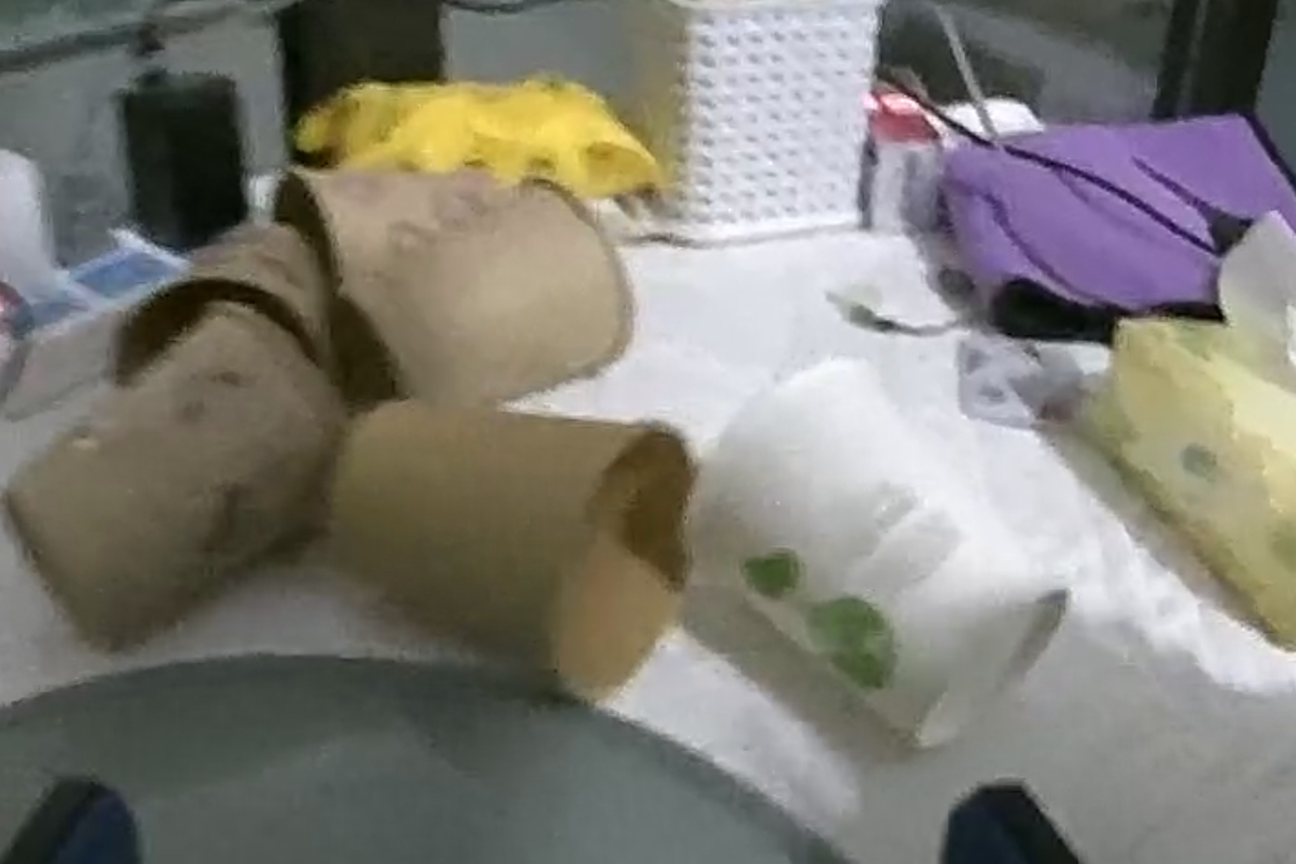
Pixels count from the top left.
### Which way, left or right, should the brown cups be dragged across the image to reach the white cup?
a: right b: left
a

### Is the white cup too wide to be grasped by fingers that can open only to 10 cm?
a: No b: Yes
a

